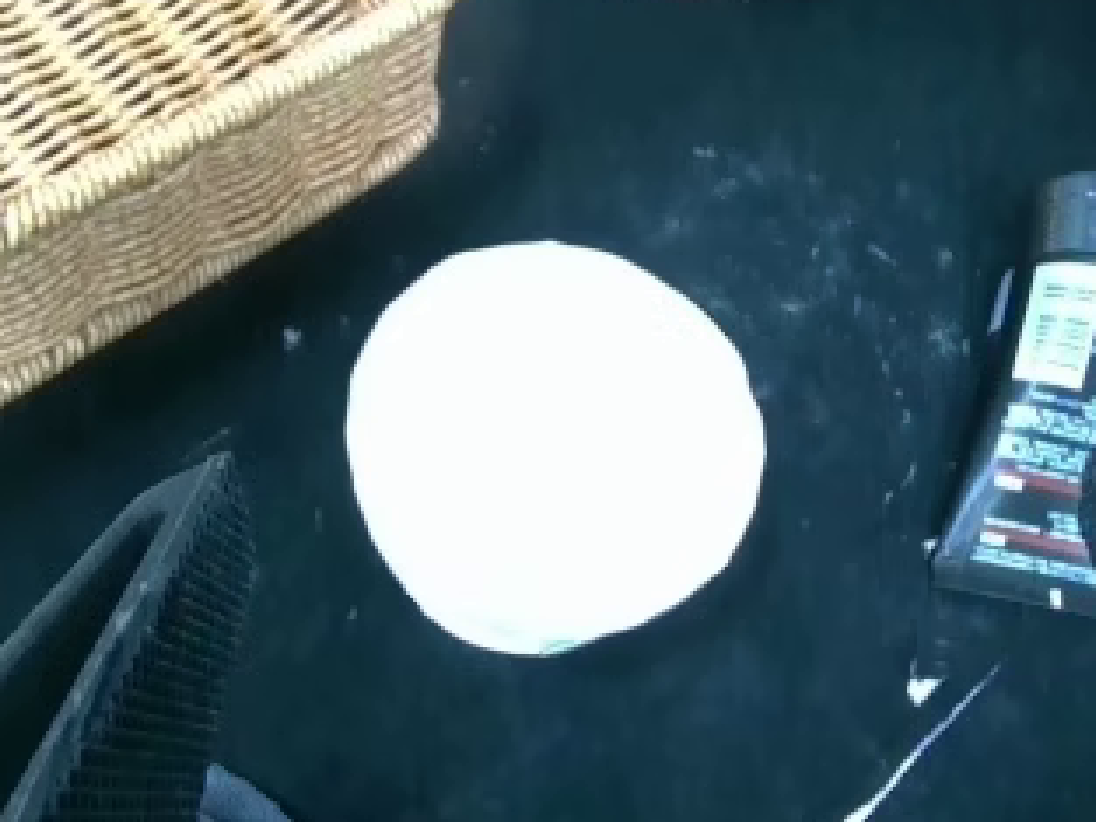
the white roll at [551, 411] observed depth: 27.8 cm.
width across the white roll at [551, 411]: 10.4 cm.
